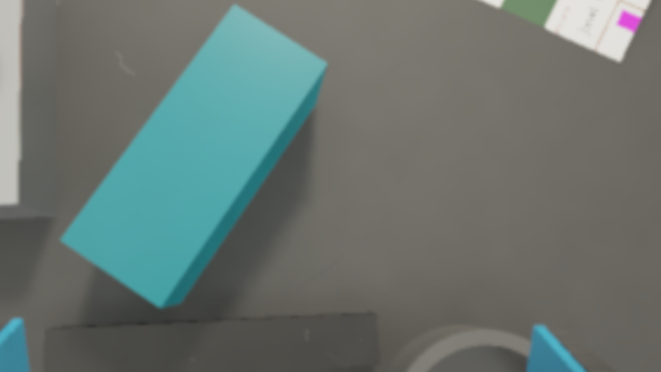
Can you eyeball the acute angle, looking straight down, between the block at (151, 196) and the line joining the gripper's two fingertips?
58 deg
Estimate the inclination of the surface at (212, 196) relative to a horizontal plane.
0 deg
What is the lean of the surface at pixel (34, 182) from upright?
0 deg
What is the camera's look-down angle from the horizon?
78 deg
